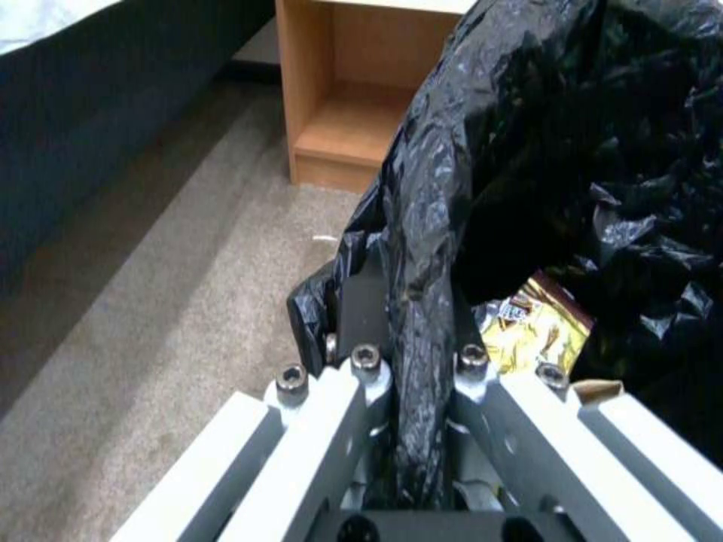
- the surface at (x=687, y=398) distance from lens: 21.0 cm
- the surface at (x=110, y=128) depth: 43.7 cm
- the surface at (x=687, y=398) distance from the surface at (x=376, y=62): 85.9 cm
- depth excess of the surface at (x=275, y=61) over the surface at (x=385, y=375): 97.9 cm
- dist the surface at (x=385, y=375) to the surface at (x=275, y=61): 112.1 cm
